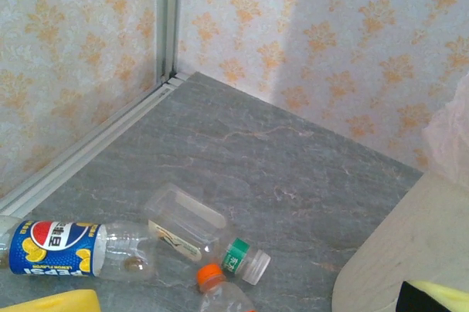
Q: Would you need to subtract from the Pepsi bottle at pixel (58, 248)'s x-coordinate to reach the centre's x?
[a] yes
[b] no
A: [b]
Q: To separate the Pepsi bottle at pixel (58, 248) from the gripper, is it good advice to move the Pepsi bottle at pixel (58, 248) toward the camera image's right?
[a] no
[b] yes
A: [a]
